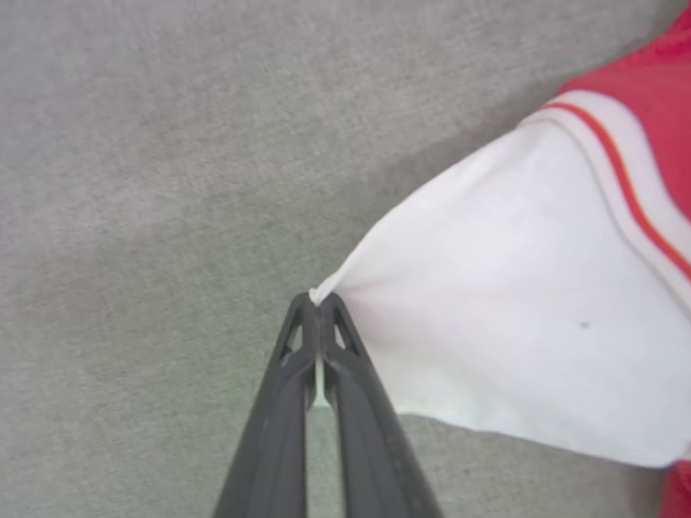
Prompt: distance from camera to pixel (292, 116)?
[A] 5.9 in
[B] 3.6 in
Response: [A] 5.9 in

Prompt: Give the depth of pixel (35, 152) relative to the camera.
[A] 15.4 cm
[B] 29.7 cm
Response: [A] 15.4 cm

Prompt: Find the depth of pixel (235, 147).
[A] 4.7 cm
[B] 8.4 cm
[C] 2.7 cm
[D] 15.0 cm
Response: [D] 15.0 cm

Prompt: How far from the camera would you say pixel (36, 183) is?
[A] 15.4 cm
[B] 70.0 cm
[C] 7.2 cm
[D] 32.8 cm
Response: [A] 15.4 cm

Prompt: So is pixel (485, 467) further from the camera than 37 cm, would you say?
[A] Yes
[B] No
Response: [B] No

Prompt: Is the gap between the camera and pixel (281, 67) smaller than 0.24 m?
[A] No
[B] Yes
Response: [B] Yes

